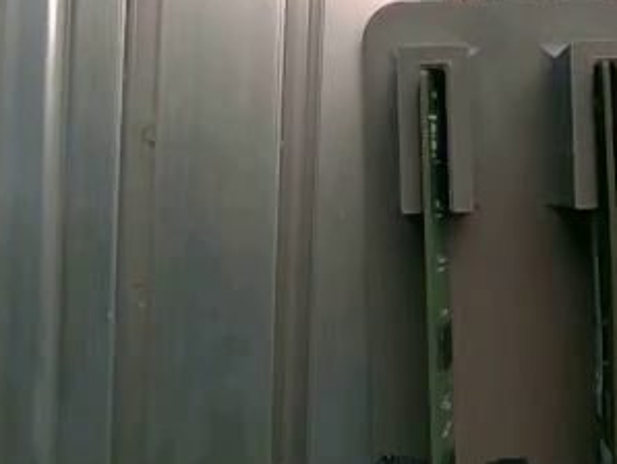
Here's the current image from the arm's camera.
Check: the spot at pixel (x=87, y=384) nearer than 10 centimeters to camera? no
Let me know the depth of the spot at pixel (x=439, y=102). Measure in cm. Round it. approx. 17 centimeters
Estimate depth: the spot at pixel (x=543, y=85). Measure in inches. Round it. approx. 7 inches
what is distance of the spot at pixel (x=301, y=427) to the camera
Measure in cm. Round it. approx. 20 centimeters
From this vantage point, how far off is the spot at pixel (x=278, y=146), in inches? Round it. approx. 8 inches
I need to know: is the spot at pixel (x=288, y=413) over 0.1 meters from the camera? yes
